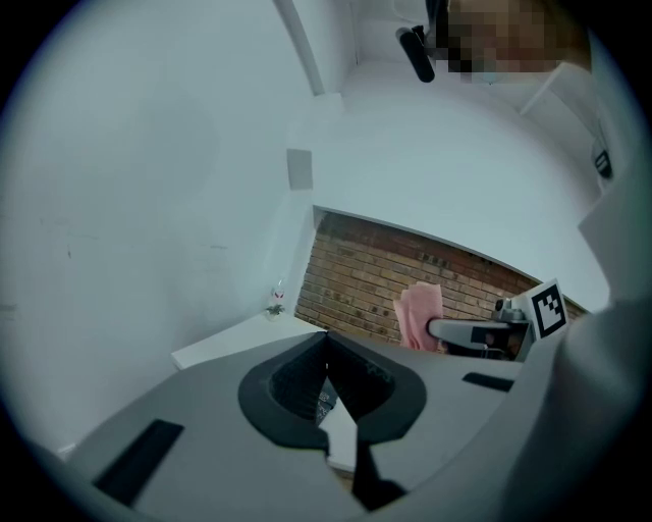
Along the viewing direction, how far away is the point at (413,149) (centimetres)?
About 74.5 cm.
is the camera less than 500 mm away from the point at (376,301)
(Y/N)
N.
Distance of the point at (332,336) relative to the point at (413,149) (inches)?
About 42.9 in.
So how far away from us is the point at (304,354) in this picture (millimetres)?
About 77 mm.
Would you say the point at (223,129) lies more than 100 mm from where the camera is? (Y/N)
Y.
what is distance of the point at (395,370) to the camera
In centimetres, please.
About 5.6 cm.
